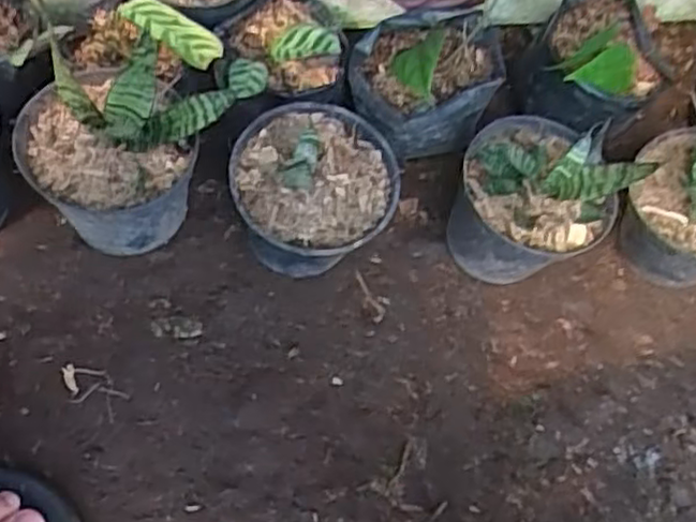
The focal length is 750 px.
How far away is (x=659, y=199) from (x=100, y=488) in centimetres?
48.7

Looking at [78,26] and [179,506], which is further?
[78,26]

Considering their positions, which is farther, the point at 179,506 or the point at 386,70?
the point at 386,70

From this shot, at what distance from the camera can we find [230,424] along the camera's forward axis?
575mm

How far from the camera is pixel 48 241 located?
1.994 ft

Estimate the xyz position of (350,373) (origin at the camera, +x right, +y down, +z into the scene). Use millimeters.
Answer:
(1, 91, 605)

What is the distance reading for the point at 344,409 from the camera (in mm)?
593

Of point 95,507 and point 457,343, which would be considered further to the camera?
point 457,343

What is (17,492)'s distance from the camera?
0.516 meters

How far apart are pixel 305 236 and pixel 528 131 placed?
20.4cm

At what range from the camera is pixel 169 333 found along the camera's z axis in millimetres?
596

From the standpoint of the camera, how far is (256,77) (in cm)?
57.5

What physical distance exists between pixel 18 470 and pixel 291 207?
0.281m

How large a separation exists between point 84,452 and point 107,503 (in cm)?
4.2

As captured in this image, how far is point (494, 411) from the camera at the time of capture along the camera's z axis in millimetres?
603

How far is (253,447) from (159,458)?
0.072 meters

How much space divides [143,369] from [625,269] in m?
0.421

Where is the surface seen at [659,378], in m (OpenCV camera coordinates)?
(0.253, 0.097, 0.634)

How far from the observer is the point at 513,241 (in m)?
0.571

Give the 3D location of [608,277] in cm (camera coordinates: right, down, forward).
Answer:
(22.5, 1.4, 67.1)

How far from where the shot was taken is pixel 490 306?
2.113 feet
